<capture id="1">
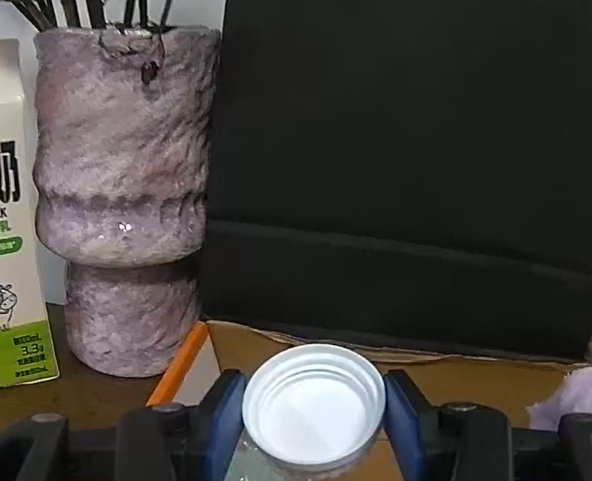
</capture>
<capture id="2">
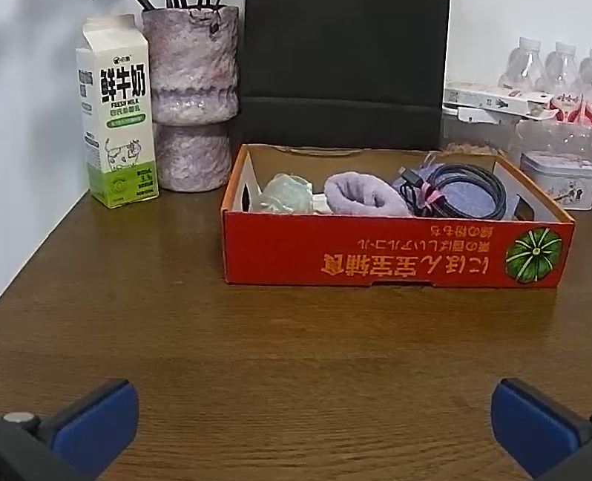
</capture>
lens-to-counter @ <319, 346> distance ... 418 millimetres.
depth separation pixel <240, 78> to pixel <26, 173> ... 135 millimetres.
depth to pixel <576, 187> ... 699 millimetres.
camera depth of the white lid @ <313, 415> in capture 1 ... 131 millimetres.
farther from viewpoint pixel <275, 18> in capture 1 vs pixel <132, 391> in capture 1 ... Pixel <132, 391> in capture 1.
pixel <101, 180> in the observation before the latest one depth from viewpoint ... 313 millimetres.
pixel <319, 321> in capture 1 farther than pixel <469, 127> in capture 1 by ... 50 millimetres.
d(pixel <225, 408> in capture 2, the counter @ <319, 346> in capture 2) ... 97 millimetres.
